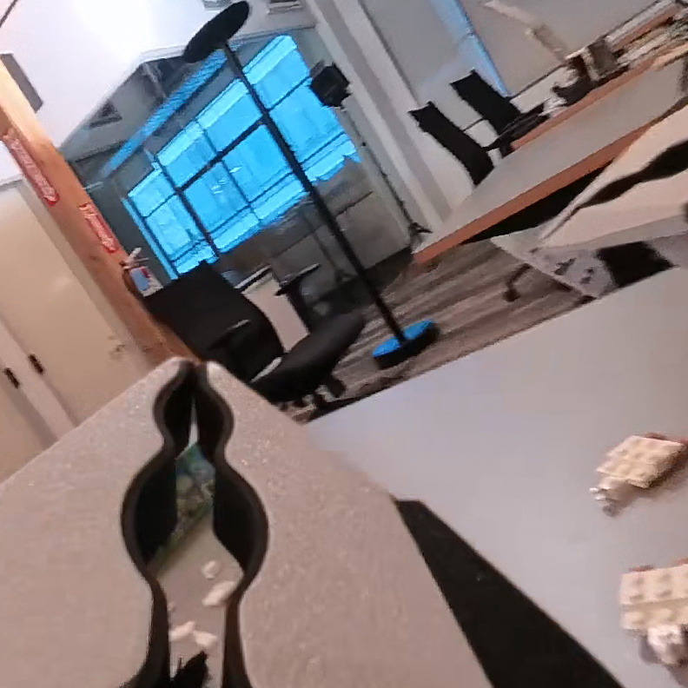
Prompt: How far away does pixel [684, 76] sit from the point where this was shot? [millimetres]
Response: 1938 millimetres.

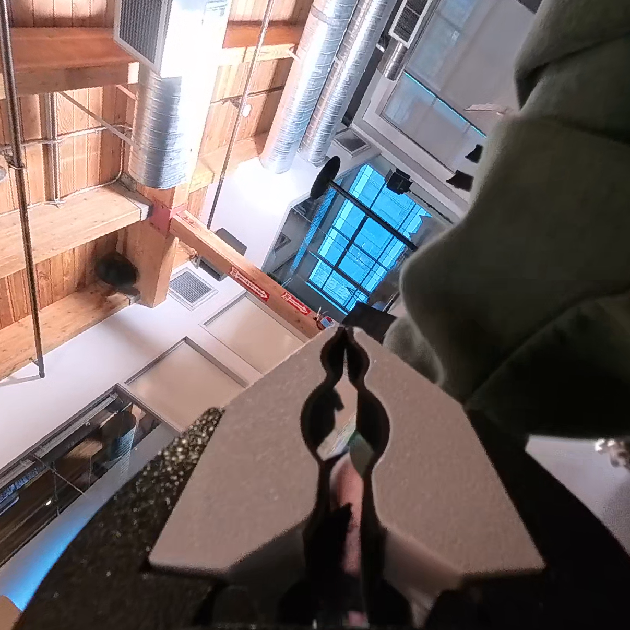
Prompt: How far away does pixel [479, 403] sit from the point where this was shot? [millimetres]
Response: 168 millimetres.

